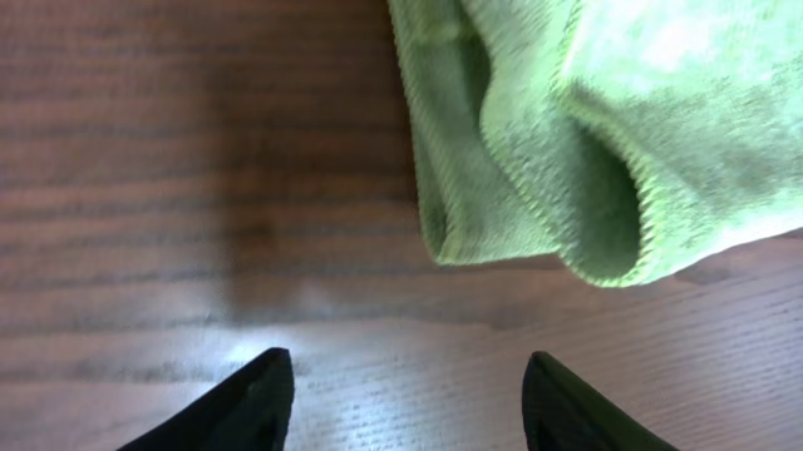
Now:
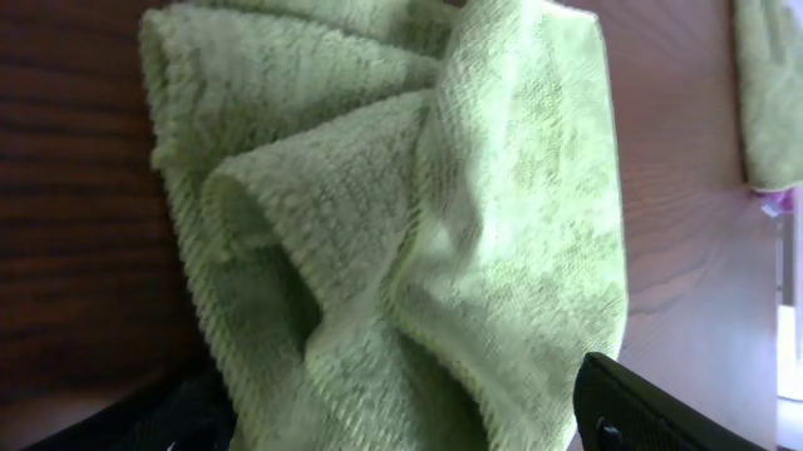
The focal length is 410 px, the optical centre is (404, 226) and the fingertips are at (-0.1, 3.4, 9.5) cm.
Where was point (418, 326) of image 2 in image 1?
[587, 118]
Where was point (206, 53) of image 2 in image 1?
out of view
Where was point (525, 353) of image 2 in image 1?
[713, 153]
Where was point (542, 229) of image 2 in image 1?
[757, 28]
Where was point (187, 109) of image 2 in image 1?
out of view
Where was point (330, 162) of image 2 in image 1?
out of view
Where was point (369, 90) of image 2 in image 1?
out of view
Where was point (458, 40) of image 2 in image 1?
out of view
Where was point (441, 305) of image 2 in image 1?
[614, 102]
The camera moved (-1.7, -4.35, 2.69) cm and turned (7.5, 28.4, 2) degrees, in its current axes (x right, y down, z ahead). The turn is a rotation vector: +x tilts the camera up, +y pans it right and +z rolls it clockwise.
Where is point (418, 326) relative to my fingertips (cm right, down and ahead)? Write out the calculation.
Match in image 1: (587, 118)
Lens distortion: small
Without the rotation = (587, 118) rotated by (-7.5, -28.4, -2) degrees = (368, 179)
Parallax in y = 179 − 326 = -147 px
Pixels from centre = 179 − 226 = -47 px
Depth = (focal length × move down − pixels from centre × move ahead) / parallax = (410 × (-4.35) − (-47) × 2.69) / (-147) = (-1783.5 − (-126.43)) / (-147) = -1657.07 / (-147) = 11.3 cm
Right of the camera = (x − centre x) × depth / focal length = (418 − 404) × 11.3 / 410 = 0.4 cm
Down from the camera = (y − centre y) × depth / focal length = (326 − 226) × 11.3 / 410 = 2.8 cm
From the fingertips = (right, down, depth) − fingertips = (0.4, 2.8, 11.3) − (-0.1, 3.4, 9.5) = (0.5, -0.6, 1.8) cm
Would closing now pinch that exact spot? no
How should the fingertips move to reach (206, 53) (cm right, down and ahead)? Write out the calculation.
Match in image 1: out of view, so can't triangulate
Estimated depth ≈ 7.8 cm
Right of the camera = (x − centre x) × depth / focal length = (206 − 404) × 7.8 / 410 = -3.8 cm
Down from the camera = (y − centre y) × depth / focal length = (53 − 226) × 7.8 / 410 = -3.3 cm
From the fingertips = (right, down, depth) − fingertips = (-3.8, -3.3, 7.8) − (-0.1, 3.4, 9.5) = (-3.7, -6.7, -1.7) cm
Would closing now pinch that exact spot? no
